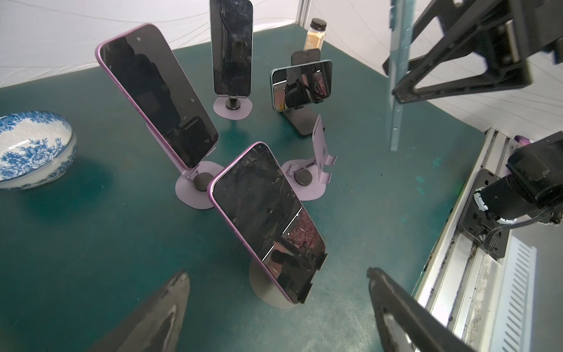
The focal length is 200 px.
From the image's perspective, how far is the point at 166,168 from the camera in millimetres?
330

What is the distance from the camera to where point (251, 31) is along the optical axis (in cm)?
34.0

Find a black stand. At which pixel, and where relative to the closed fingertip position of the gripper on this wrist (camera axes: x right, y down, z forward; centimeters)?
[303, 120], offset (5.7, -15.1, 34.6)

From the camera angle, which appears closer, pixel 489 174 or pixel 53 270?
pixel 53 270

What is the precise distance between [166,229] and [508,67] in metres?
0.37

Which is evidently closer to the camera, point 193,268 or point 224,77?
point 193,268

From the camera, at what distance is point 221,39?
0.34 meters

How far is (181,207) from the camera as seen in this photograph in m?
0.30

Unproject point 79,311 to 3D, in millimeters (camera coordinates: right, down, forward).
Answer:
(-216, 146, 214)

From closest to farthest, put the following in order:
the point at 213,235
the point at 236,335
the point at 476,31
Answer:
the point at 476,31 → the point at 236,335 → the point at 213,235

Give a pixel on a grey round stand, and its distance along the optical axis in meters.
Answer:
(267,289), 0.252 meters

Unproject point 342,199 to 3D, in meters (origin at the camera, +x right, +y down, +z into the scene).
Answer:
(0.113, 0.051, 0.347)

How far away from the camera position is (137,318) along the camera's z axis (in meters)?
0.06

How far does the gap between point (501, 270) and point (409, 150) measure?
0.788 feet

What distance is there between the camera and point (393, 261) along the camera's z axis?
11.72 inches

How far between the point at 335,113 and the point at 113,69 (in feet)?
1.39

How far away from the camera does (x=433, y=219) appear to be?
13.83 inches

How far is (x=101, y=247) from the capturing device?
25.1cm

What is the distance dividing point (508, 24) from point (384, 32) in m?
0.63

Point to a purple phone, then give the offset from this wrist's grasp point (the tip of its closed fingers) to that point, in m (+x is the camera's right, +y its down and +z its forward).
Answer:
(267, 219), offset (-0.009, -0.008, 0.086)
